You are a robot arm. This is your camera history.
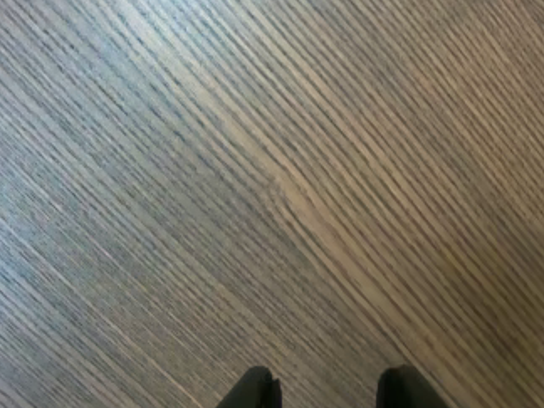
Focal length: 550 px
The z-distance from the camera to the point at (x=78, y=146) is 168 mm.
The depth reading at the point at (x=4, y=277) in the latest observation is 172 mm.
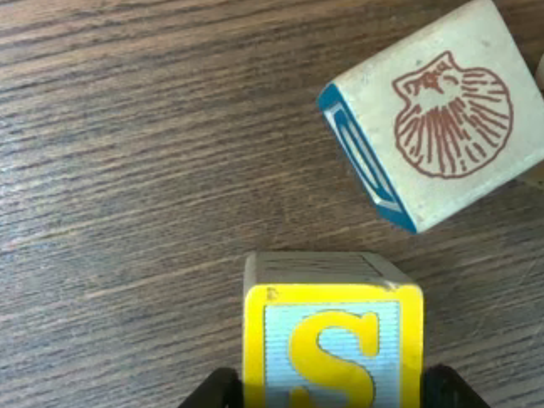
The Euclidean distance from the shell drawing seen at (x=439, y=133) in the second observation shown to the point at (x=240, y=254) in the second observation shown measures 52 mm.
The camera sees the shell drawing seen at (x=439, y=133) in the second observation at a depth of 87 mm.
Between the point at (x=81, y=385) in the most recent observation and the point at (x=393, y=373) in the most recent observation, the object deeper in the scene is the point at (x=81, y=385) in the most recent observation.
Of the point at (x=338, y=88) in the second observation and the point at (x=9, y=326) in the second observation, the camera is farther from the point at (x=9, y=326) in the second observation.
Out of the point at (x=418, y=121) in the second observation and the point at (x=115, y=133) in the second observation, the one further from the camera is the point at (x=115, y=133) in the second observation.
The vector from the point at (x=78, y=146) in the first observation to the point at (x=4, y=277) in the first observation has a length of 45 mm.
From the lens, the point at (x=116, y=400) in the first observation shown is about 173 mm away.
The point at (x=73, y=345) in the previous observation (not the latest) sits 172 mm from the camera.
